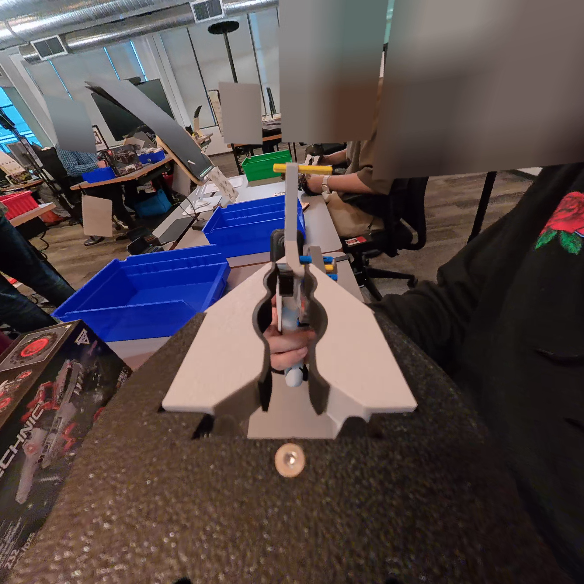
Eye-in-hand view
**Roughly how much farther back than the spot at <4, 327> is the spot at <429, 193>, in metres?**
Roughly 0.818 metres farther from the camera.

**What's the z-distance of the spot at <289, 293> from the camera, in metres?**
0.162 metres.

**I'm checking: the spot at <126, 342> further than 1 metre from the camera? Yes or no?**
No

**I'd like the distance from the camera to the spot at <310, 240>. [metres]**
0.765 metres.

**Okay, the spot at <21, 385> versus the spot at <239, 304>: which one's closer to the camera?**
The spot at <239, 304>.

